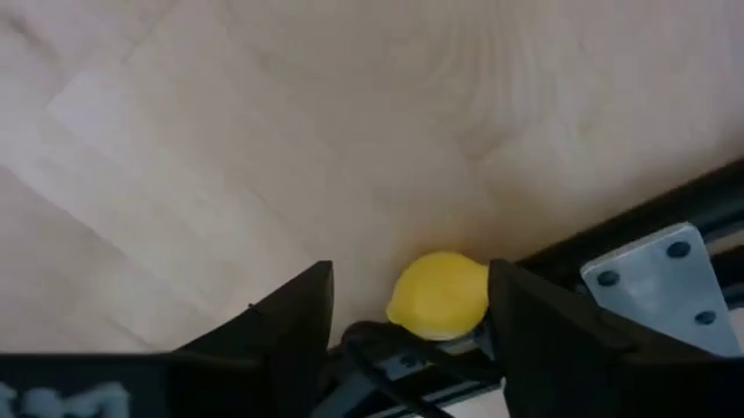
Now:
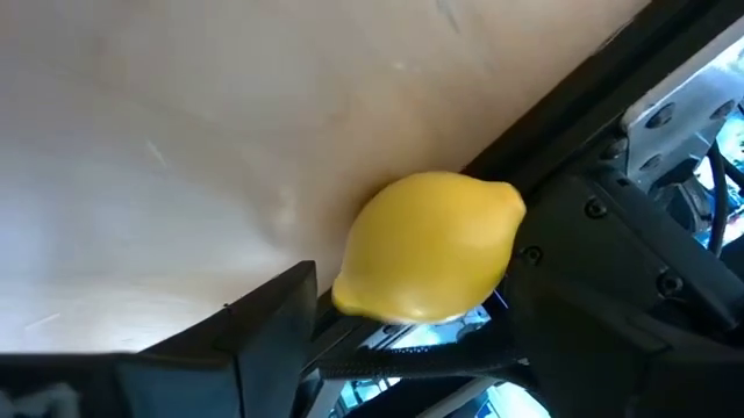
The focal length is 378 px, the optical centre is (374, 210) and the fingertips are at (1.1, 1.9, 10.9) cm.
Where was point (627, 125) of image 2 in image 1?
[582, 273]
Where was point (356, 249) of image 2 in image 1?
[401, 287]
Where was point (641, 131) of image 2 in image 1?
[594, 283]
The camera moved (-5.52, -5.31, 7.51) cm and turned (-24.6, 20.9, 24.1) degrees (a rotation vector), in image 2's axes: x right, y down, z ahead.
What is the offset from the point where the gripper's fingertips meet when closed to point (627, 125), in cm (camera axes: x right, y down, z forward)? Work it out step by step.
Match in image 1: (582, 273)
Lens distortion: small
Corrected for the turn = (582, 273) rotated by (24.6, -20.9, -24.1) degrees = (409, 54)
Shift in x = 409 - 627 = -218 px
Pixels from centre = 409 - 374 = 35 px
Depth = (focal length × move right - pixels from centre × move ahead) / shift = (378 × (-5.52) - 35 × 7.51) / (-218) = (-2086.56 - 262.85) / (-218) = -2349.41 / (-218) = 10.8 cm
Right of the camera = (x - centre x) × depth / focal length = (627 - 374) × 10.8 / 378 = 7.2 cm
Down from the camera = (y - centre y) × depth / focal length = (125 - 210) × 10.8 / 378 = -2.4 cm
Offset = (right, down, depth) - fingertips = (7.2, -2.4, 10.8) - (1.1, 1.9, 10.9) = (6.1, -4.3, -0.1) cm
Between the fingers? no
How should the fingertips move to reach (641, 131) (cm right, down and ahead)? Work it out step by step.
Match in image 1: (594, 283)
Lens distortion: small
Corrected for the turn = (594, 283) rotated by (24.6, -20.9, -24.1) degrees = (421, 60)
Shift in x = 421 - 641 = -220 px
Pixels from centre = 421 - 374 = 47 px
Depth = (focal length × move right - pixels from centre × move ahead) / shift = (378 × (-5.52) - 47 × 7.51) / (-220) = (-2086.56 - 352.97) / (-220) = -2439.53 / (-220) = 11.1 cm
Right of the camera = (x - centre x) × depth / focal length = (641 - 374) × 11.1 / 378 = 7.8 cm
Down from the camera = (y - centre y) × depth / focal length = (131 - 210) × 11.1 / 378 = -2.3 cm
Offset = (right, down, depth) - fingertips = (7.8, -2.3, 11.1) - (1.1, 1.9, 10.9) = (6.7, -4.2, 0.2) cm
Between the fingers? no
